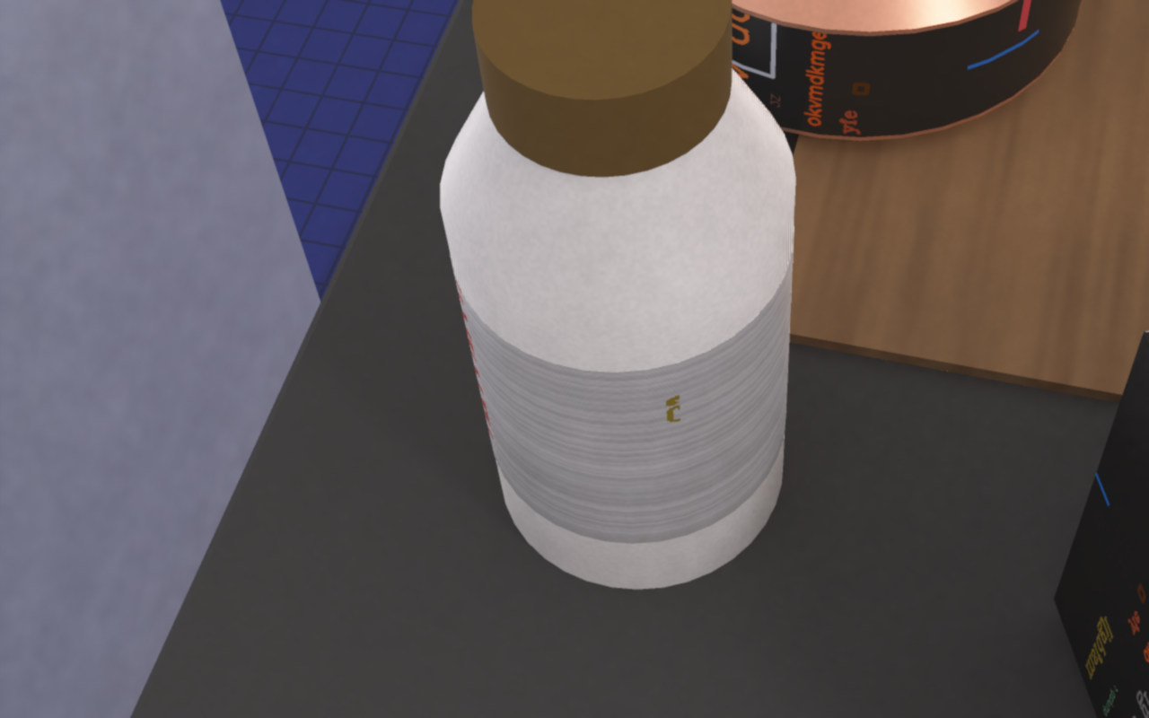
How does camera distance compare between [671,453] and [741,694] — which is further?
[741,694]

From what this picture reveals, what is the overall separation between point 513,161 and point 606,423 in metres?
0.04

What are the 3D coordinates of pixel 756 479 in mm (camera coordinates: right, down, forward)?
(27, 18, 255)

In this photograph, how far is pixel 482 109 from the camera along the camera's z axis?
0.21 meters

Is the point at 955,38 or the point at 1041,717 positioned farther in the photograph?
the point at 955,38

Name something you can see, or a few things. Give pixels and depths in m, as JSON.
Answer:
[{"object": "bottle", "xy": [625, 282], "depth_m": 0.206}]

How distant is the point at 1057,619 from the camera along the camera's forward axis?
25.8cm

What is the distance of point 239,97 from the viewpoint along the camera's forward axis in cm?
104.1

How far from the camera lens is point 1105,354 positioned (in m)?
0.28

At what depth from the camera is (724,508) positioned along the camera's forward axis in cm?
25.3

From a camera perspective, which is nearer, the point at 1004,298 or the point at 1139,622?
the point at 1139,622

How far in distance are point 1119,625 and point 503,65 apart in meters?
0.11

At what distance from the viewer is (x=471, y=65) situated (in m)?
0.33

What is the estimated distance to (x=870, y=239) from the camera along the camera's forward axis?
299 mm

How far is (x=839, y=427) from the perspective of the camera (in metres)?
0.28

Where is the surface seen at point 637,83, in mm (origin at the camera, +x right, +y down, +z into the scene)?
(7, -30, 189)

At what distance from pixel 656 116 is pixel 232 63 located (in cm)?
87.3

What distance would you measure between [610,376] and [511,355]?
1.4cm
